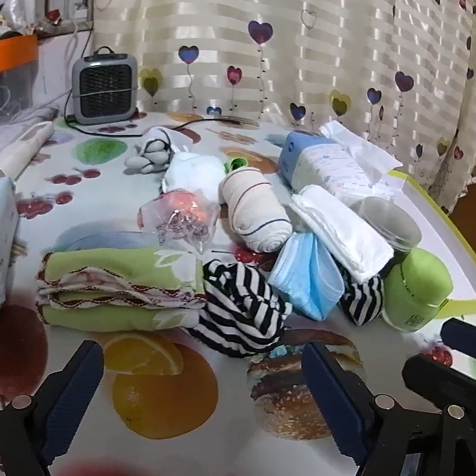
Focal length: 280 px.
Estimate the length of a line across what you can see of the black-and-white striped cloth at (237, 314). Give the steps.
True size: about 6.1 cm
Edges: (222, 353), (255, 269)
Apparent size = sqrt((255 - 222)^2 + (353 - 269)^2) = 90 px
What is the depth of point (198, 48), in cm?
48.5
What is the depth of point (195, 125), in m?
0.463
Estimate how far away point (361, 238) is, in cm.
20.0
